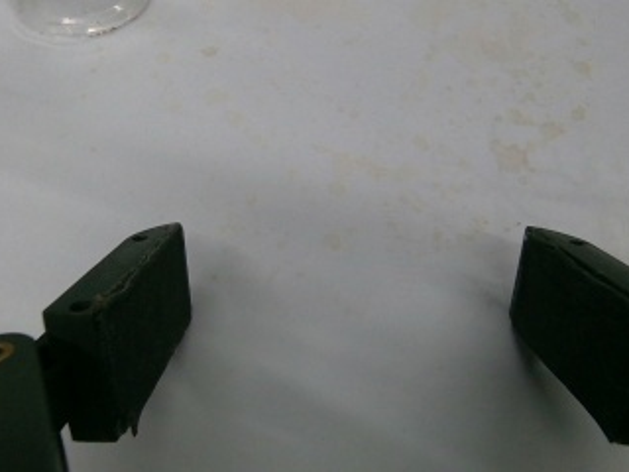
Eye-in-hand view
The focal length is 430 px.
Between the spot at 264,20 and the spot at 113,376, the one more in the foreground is the spot at 113,376.
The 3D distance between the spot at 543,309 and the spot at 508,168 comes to 58 mm.
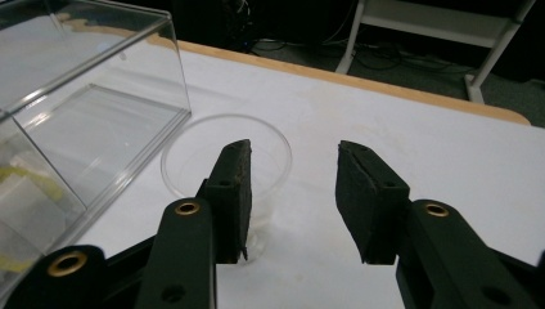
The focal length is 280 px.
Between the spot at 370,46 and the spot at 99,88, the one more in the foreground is the spot at 99,88.
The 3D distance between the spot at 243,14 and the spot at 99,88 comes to 1763 mm.
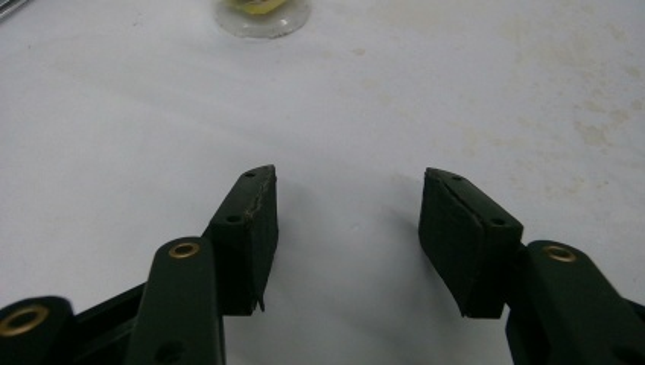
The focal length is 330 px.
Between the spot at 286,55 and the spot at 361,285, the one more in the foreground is the spot at 361,285.
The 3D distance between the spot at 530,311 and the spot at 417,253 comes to 48 mm.
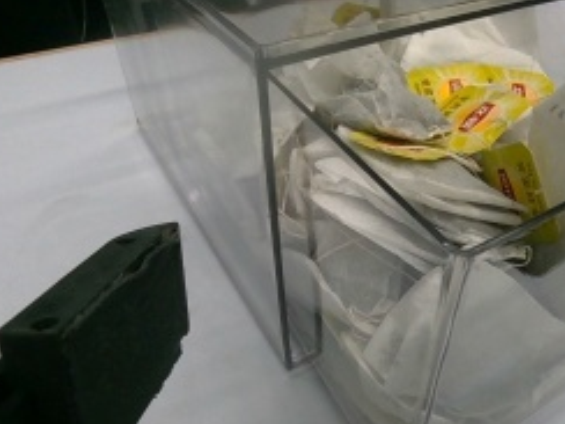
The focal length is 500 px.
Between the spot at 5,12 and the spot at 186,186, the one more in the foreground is the spot at 186,186.
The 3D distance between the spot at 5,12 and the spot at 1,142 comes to 1491 mm.
